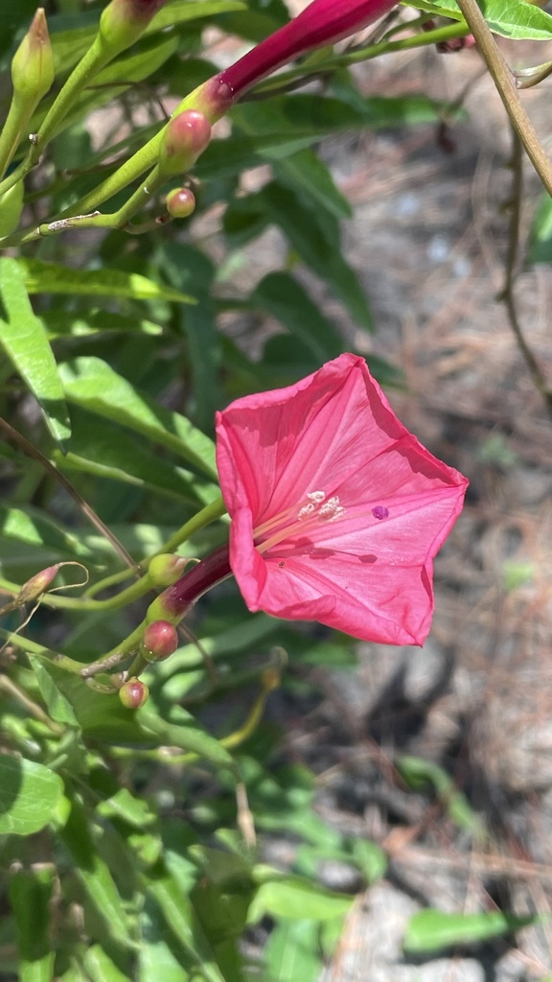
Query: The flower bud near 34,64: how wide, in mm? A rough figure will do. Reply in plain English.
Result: That'd be about 7 mm.
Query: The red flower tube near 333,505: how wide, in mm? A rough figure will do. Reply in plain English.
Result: That'd be about 51 mm.
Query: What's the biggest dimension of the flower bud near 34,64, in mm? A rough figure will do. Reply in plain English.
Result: I'd put the flower bud near 34,64 at 17 mm.
